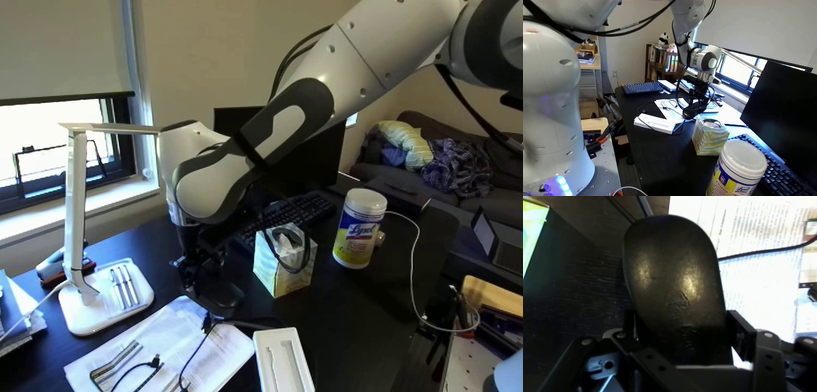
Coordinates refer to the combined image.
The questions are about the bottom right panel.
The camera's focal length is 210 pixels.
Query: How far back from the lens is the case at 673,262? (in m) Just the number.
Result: 0.150
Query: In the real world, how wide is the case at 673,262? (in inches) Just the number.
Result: 2.6
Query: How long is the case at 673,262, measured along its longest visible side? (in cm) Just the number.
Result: 10.8
